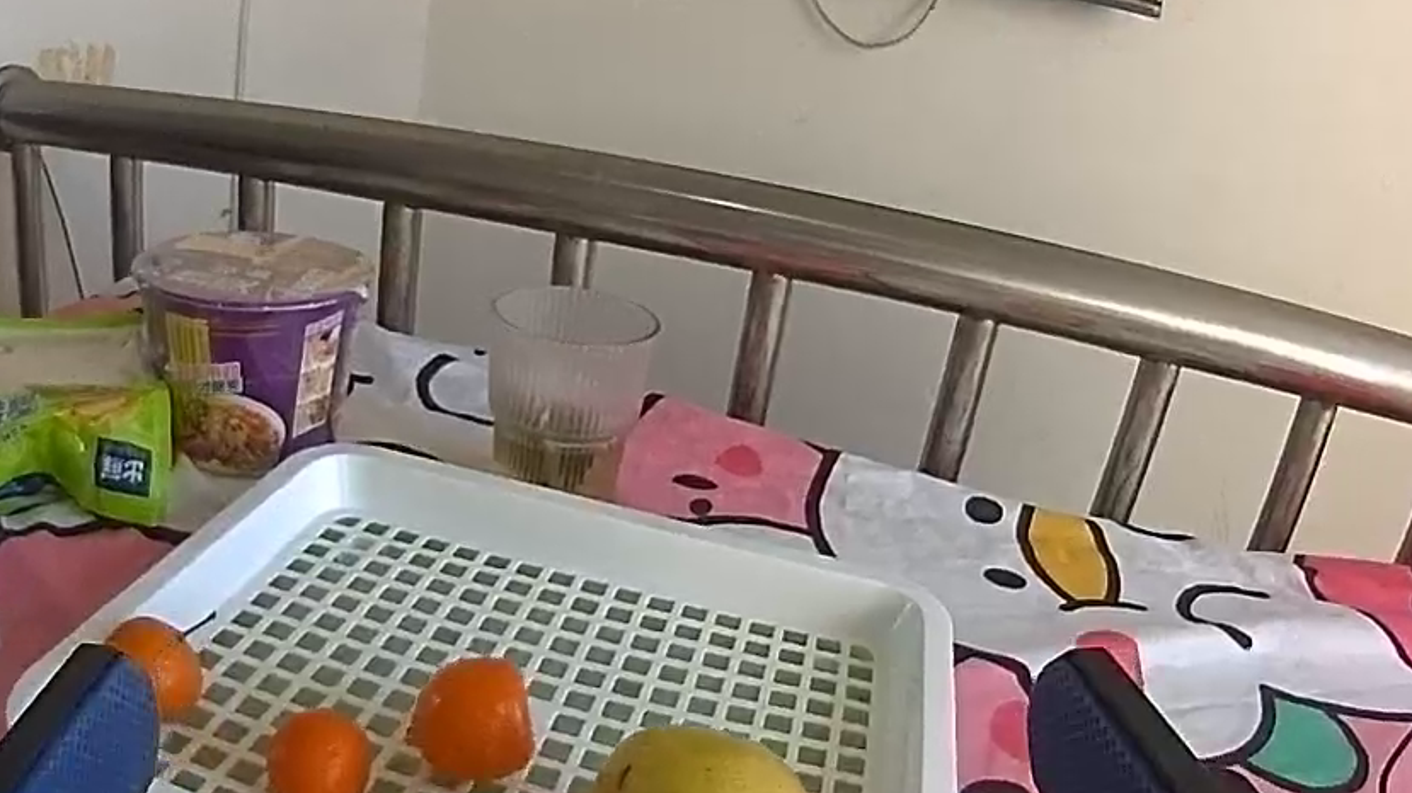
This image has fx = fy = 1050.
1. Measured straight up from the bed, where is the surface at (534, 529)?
Its height is 2.2 cm.
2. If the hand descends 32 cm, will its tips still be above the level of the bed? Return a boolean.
False.
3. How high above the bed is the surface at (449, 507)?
Its height is 2.0 cm.
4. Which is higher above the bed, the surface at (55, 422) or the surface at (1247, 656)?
The surface at (55, 422) is higher.
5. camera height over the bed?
It's 28.4 cm up.
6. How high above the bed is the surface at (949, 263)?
Its height is 12.3 cm.
